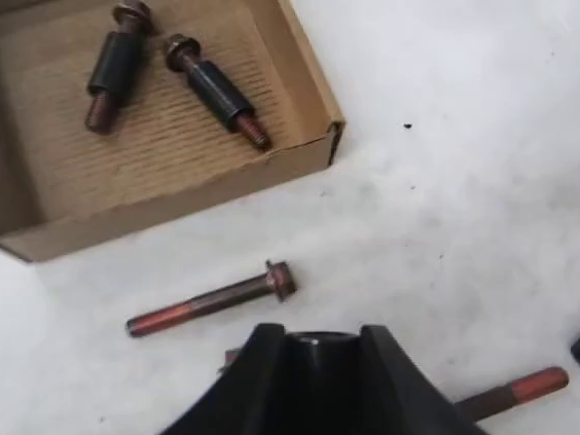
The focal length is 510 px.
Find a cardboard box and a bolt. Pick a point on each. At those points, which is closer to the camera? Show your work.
Cardboard box: at (69, 189), depth ≈ 24.6 cm
Bolt: at (277, 282), depth ≈ 22.2 cm
Comparison: 22.2 < 24.6
Answer: bolt
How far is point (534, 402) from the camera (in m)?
0.223
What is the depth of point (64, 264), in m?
0.235
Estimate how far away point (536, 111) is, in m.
0.273
